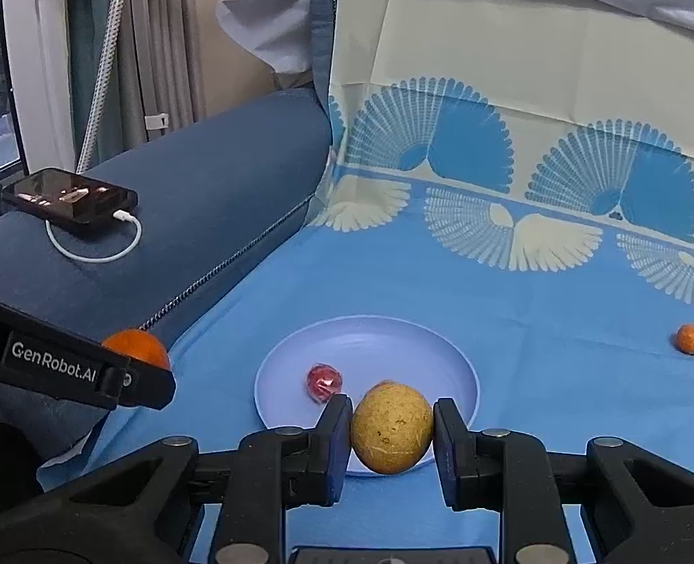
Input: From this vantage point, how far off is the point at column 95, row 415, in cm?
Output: Approximately 40.6 cm.
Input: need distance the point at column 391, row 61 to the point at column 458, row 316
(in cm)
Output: Approximately 43.4 cm.
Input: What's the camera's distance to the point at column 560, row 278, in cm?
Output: 62.3 cm from the camera.
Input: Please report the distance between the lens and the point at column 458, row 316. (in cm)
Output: About 57.2 cm.
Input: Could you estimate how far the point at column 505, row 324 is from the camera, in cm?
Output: 55.4 cm, roughly.
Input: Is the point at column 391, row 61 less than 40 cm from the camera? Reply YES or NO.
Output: NO
